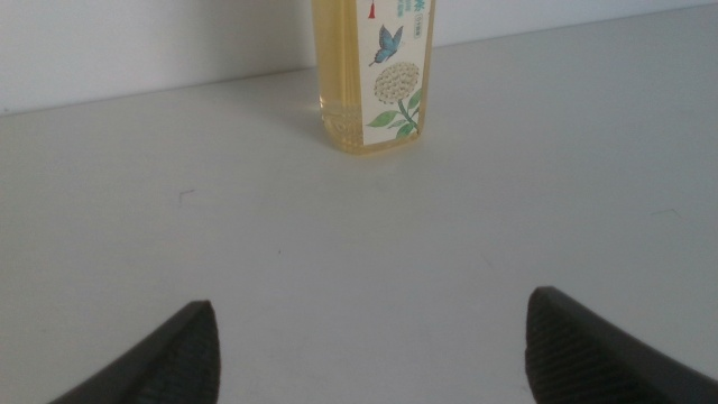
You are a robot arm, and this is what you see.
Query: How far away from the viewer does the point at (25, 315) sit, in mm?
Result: Maybe 240 mm.
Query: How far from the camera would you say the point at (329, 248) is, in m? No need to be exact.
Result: Estimated at 0.27 m.
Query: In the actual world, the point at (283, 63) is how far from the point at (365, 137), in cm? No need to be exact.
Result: Approximately 12 cm.
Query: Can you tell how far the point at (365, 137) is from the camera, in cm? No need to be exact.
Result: Around 31 cm.
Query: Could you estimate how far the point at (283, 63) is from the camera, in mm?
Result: Somewhere near 393 mm.
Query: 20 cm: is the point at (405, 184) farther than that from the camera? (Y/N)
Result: Y
